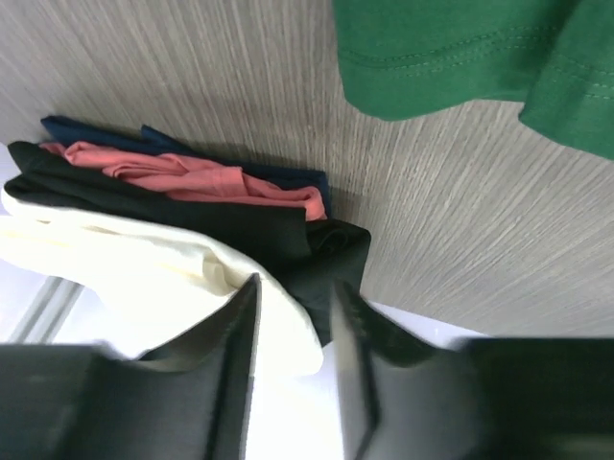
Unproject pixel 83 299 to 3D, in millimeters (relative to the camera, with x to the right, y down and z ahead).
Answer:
(-278, 84, 464)

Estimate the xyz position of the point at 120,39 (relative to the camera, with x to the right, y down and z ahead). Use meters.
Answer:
(-0.092, -0.094, 0.182)

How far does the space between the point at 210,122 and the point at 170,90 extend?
0.027 meters

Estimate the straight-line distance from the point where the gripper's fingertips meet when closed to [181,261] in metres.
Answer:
0.077

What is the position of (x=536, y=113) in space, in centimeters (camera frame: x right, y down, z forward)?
(7.0, -3.6, 11.3)

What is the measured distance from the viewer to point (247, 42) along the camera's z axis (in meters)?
0.161

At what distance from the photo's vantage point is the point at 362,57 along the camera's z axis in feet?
0.400

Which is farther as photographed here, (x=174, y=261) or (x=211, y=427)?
(x=174, y=261)

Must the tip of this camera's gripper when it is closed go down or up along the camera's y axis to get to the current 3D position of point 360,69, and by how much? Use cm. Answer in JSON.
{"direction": "up", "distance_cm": 7.3}

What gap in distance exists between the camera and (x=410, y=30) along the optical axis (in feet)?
0.365

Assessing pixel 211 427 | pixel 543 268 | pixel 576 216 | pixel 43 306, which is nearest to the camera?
pixel 211 427

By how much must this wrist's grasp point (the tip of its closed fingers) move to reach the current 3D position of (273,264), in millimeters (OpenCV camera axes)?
(-16, 0, 69)

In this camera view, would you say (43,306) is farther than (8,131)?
Yes

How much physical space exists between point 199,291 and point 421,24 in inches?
5.83

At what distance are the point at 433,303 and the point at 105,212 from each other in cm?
30.0

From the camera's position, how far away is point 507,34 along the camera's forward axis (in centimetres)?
11.4

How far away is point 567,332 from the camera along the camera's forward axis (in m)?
0.333

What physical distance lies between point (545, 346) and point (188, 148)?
0.248m

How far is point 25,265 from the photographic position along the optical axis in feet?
0.875

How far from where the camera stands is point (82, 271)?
0.228 meters

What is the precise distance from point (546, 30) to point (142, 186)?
21.7 centimetres

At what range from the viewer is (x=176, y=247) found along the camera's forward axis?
0.652 feet

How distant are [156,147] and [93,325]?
309 millimetres

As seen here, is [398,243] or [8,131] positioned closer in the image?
[398,243]

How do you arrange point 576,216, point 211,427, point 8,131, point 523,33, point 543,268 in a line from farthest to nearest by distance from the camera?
point 8,131
point 543,268
point 576,216
point 523,33
point 211,427

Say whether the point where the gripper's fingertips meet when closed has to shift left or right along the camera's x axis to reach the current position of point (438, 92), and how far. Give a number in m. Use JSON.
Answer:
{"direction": "right", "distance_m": 0.047}

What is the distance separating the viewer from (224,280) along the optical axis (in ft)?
0.628
